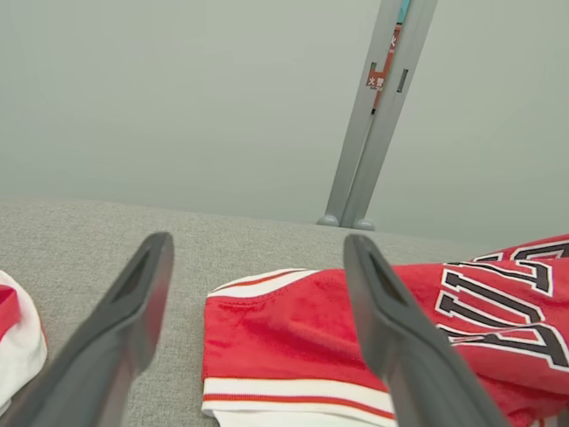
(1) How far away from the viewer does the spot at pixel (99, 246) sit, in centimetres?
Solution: roughly 32.2 centimetres
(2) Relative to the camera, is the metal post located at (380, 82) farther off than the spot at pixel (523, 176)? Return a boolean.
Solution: false
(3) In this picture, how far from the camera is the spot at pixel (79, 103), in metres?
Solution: roughly 0.622 metres
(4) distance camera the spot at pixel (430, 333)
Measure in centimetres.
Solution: roughly 7.7 centimetres
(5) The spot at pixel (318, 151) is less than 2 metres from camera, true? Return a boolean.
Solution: true
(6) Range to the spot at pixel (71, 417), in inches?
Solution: roughly 2.3 inches
